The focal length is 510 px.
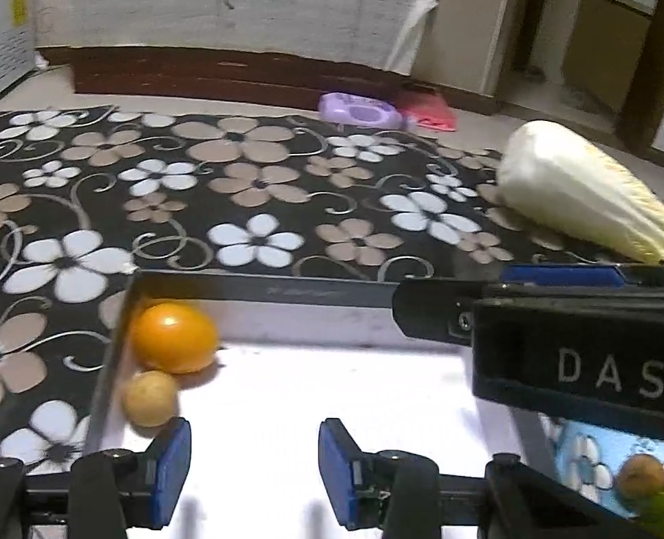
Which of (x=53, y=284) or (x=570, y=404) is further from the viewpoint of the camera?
(x=53, y=284)

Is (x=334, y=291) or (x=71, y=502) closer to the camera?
(x=71, y=502)

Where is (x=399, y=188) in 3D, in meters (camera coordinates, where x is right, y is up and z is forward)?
(0.057, 0.067, 0.424)

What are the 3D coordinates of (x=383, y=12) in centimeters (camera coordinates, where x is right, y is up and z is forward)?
(19.2, 84.2, 153.9)

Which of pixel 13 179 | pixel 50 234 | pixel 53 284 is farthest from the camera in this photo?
pixel 13 179

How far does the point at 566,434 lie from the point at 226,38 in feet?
5.428

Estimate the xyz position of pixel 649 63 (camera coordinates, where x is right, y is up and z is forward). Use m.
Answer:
(1.748, 1.126, 2.231)

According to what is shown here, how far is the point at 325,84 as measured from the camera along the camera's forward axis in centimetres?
169.4

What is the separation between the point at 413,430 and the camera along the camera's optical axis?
0.761 feet

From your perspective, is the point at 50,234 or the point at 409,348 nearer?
the point at 409,348

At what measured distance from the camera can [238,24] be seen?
1.536m

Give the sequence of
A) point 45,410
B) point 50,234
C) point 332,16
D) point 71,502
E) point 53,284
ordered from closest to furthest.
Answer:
point 71,502, point 45,410, point 53,284, point 50,234, point 332,16

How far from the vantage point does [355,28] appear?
1.577m

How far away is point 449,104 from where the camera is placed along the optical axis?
2.155 meters

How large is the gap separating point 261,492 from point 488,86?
2265 millimetres

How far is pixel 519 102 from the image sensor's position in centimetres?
251.1

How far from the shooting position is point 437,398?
25.1 centimetres

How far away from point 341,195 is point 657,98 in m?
2.641

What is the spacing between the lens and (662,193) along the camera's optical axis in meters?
2.073

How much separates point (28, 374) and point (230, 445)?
10.7 centimetres

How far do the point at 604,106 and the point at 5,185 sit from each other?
3328 mm

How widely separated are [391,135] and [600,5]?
10.600ft

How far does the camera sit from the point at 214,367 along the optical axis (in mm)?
239
